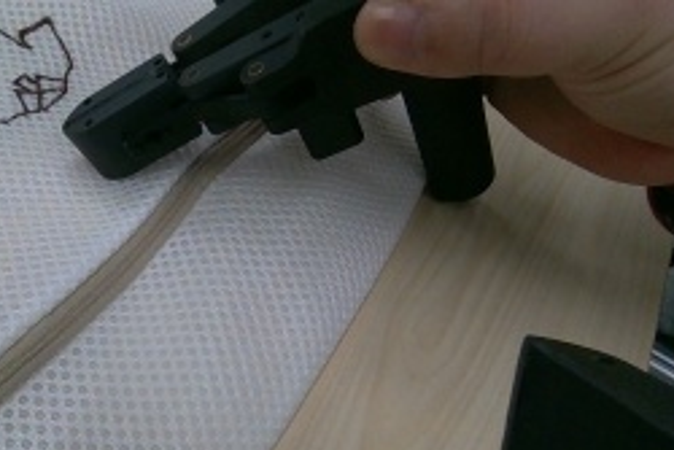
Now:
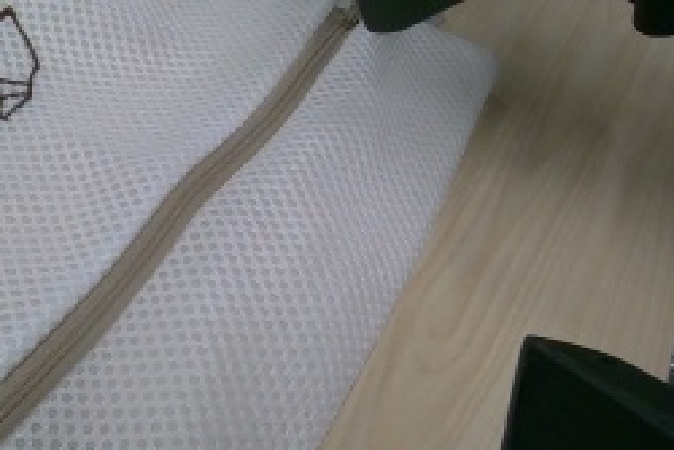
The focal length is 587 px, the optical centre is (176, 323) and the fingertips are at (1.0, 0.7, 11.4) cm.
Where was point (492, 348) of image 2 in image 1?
[475, 359]
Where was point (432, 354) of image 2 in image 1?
[420, 361]
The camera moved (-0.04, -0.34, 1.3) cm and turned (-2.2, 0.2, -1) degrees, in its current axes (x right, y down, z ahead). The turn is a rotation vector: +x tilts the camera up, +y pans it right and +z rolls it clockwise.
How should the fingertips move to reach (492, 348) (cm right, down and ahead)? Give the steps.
Same point in image 1: (475, 359)
Lens distortion: small
Without the rotation = (475, 359) rotated by (2.2, -0.2, 1) degrees = (471, 342)
Disparity in x = 471 - 492 = -21 px
Pixels from centre = 471 - 176 = 295 px
Depth = (focal length * move right - pixels from centre * move ahead) / disparity = (587 * (-0.04) - 295 * 1.3) / (-21) = (-23.48 - 383.5) / (-21) = -406.98 / (-21) = 19.4 cm
Right of the camera = (x - centre x) * depth / focal length = (492 - 176) * 19.4 / 587 = 10.4 cm
Down from the camera = (y - centre y) * depth / focal length = (348 - 323) * 19.4 / 587 = 0.8 cm
Offset = (right, down, depth) - fingertips = (10.4, 0.8, 19.4) - (1.0, 0.7, 11.4) = (9.4, 0.1, 8.0) cm
Between the fingers? no
